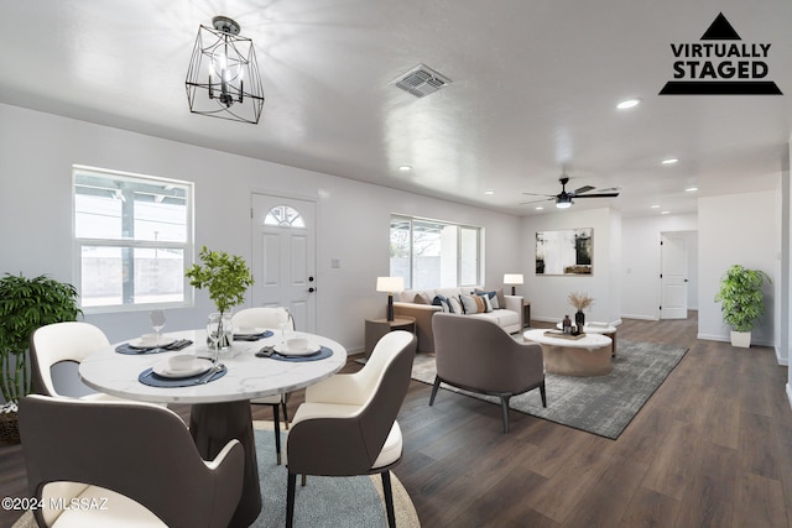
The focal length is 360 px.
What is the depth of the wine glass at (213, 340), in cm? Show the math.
Opposite edges: (218, 313), (215, 362)
Physical span: about 23.5 cm
Span in pixels = sqrt((218 - 215)^2 + (362 - 313)^2) = 49 px
Distance = focal length * physical span / span in pixels = 360 * 23.5 / 49 = 172.7 cm
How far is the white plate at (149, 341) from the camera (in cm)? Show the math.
Opposite edges: (127, 341), (175, 341)
Physical span: about 25.4 cm
Span in pixels = 175 - 127 = 48 px
Distance = focal length * physical span / span in pixels = 360 * 25.4 / 48 = 190.5 cm
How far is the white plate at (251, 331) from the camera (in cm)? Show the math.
Opposite edges: (233, 330), (266, 331)
Physical span: about 20.7 cm
Span in pixels = sqrt((266 - 233)^2 + (331 - 330)^2) = 33 px
Distance = focal length * physical span / span in pixels = 360 * 20.7 / 33 = 225.8 cm
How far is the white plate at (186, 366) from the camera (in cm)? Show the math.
Opposite edges: (152, 370), (212, 363)
Physical span: about 23.8 cm
Span in pixels = sqrt((212 - 152)^2 + (370 - 363)^2) = 60 px
Distance = focal length * physical span / span in pixels = 360 * 23.8 / 60 = 142.8 cm
